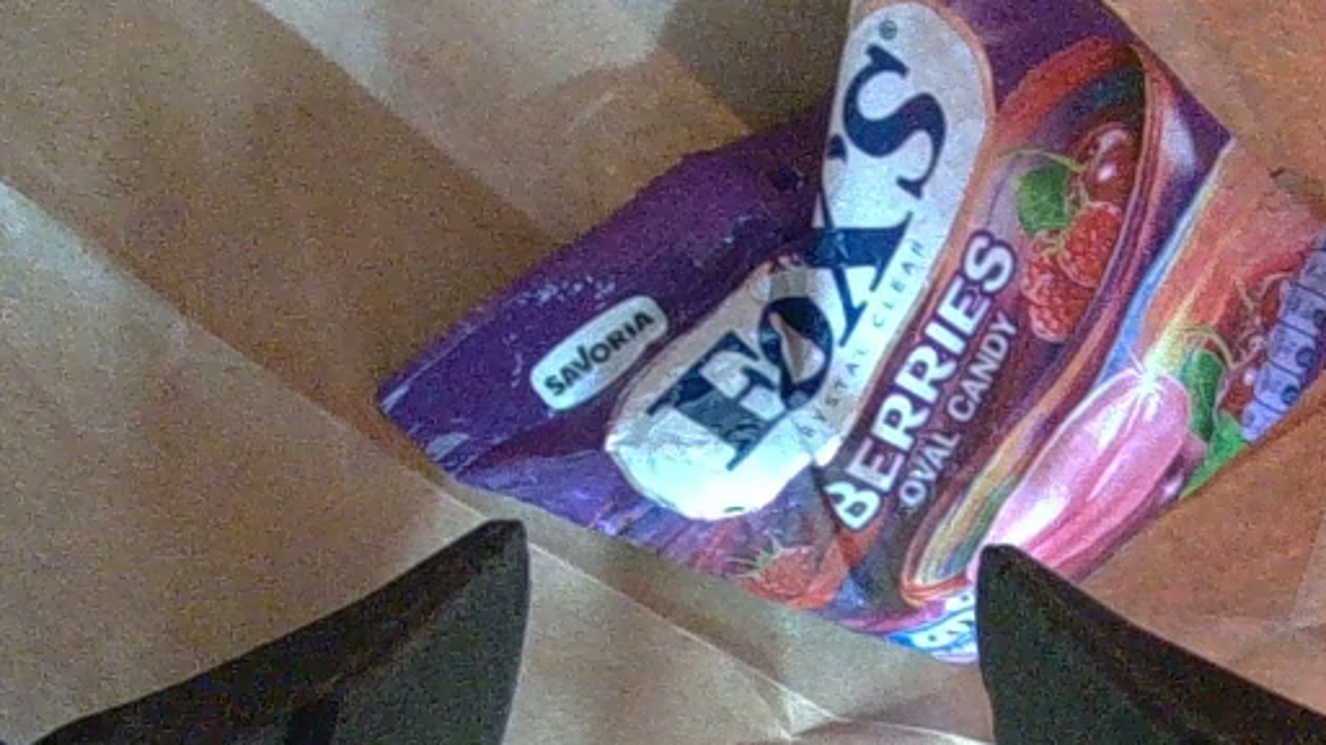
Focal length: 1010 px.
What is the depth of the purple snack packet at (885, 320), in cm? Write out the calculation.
True span ≈ 10.8 cm
Opposite edges: (662, 551), (1146, 52)
Span in pixels = √((1146 - 662)² + (551 - 52)²) = 695 px
Distance = focal length × true span / span in pixels = 1010 × 10.8 / 695 = 15.7 cm
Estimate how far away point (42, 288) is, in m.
0.129
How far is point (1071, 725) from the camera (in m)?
0.105
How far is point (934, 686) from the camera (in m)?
0.238
